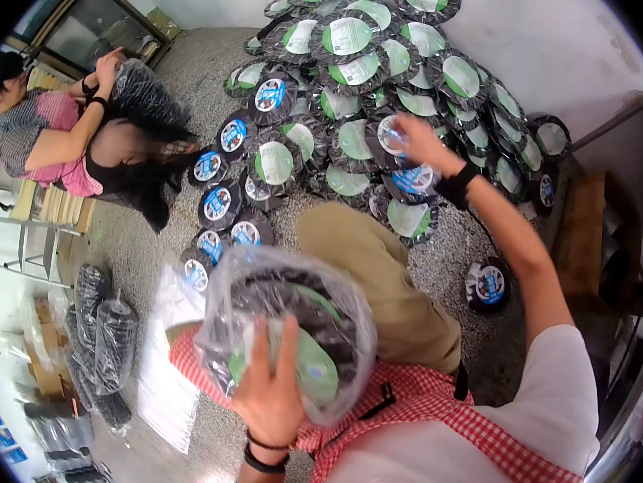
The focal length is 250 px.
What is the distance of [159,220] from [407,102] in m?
1.056

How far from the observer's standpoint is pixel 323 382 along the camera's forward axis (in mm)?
236

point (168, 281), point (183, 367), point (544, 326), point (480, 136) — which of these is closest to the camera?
point (544, 326)

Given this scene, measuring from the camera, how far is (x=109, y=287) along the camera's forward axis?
94.6 centimetres

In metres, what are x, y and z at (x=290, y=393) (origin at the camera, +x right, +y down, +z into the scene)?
(-0.030, 0.147, 0.205)

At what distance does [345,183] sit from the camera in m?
0.737

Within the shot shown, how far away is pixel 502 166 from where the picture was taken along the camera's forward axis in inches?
24.92

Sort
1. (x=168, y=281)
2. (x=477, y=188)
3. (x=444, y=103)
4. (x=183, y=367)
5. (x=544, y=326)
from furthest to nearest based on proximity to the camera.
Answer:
(x=168, y=281) → (x=444, y=103) → (x=183, y=367) → (x=477, y=188) → (x=544, y=326)

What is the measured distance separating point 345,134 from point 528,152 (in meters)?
0.638

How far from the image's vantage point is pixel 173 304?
0.853 meters

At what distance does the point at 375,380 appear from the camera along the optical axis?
0.371 meters

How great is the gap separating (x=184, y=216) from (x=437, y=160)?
0.929 metres

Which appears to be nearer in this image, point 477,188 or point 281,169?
point 477,188

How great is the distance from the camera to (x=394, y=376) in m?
0.359

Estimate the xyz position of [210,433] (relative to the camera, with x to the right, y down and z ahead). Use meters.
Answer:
(-0.537, 0.917, 0.830)

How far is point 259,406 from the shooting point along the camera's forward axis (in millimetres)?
195

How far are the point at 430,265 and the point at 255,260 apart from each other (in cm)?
62.9

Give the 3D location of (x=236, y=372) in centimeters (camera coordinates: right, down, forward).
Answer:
(-10.3, 15.8, 25.7)

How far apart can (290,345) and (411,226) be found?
58.6cm

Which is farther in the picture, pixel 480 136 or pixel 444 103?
pixel 480 136

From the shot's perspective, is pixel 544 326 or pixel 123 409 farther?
pixel 123 409

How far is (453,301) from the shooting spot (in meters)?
0.715

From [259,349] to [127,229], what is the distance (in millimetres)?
1188
